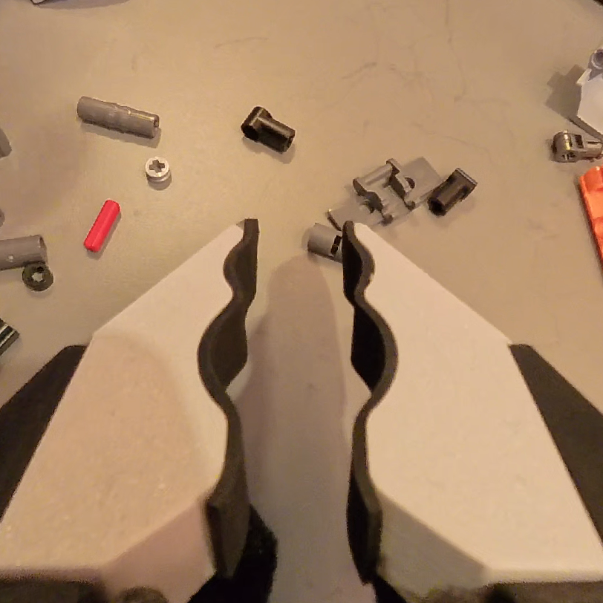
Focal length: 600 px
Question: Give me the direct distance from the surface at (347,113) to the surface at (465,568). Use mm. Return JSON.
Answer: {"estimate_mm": 162}

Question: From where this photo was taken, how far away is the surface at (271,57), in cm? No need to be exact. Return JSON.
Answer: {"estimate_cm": 20}

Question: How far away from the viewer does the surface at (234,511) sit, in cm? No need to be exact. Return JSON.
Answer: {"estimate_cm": 8}

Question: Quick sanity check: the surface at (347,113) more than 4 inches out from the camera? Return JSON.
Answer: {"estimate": true}

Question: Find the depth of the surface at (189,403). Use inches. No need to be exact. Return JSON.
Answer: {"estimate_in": 3}

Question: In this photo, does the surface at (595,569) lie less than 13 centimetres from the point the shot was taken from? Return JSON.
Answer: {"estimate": true}

